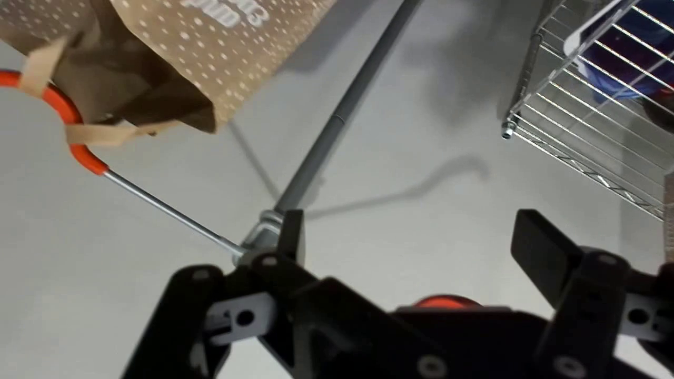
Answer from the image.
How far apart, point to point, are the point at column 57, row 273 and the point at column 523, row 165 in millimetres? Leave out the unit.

918

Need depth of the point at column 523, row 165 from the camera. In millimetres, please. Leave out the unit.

890

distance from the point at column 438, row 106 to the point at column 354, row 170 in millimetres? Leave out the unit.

297

